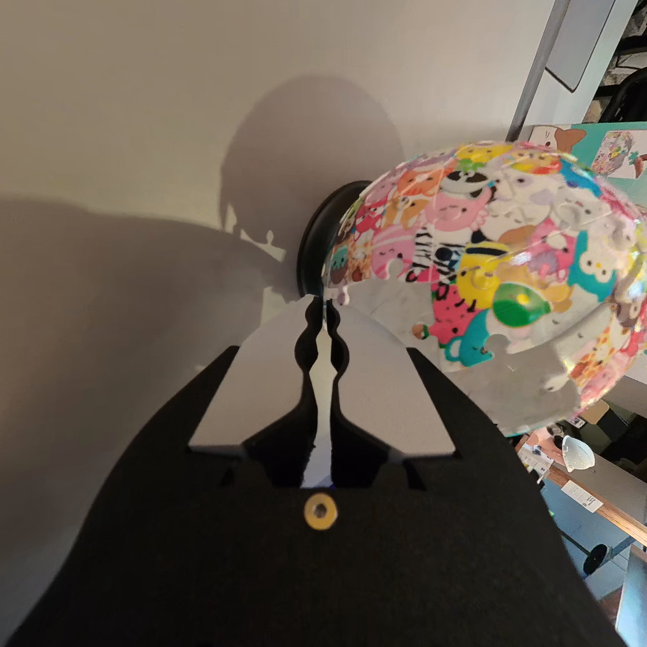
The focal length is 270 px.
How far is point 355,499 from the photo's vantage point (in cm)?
5.1

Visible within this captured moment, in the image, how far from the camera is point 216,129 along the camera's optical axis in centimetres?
10.3

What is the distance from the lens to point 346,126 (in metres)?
0.136

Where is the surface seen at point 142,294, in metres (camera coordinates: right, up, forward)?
(-0.075, 0.012, 0.113)

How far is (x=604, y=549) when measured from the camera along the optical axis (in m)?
3.240

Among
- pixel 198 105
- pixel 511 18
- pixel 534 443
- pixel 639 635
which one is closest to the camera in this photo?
pixel 198 105

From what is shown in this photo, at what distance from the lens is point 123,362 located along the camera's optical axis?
120 mm

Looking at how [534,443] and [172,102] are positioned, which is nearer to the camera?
[172,102]

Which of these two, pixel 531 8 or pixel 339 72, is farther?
pixel 531 8

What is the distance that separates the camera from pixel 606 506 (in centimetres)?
350.4

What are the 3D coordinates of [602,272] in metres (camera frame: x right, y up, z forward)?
(0.074, 0.014, 0.072)

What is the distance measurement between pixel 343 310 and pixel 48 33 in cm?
11.5

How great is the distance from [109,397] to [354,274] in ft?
0.400

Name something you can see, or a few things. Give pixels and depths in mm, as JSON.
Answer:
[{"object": "stand", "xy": [315, 245], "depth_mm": 147}, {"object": "ball", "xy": [490, 280], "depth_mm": 76}]

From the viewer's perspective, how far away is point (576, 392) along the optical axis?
82 mm

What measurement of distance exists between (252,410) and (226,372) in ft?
0.058

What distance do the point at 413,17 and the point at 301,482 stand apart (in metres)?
0.333

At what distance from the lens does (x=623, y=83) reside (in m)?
1.047
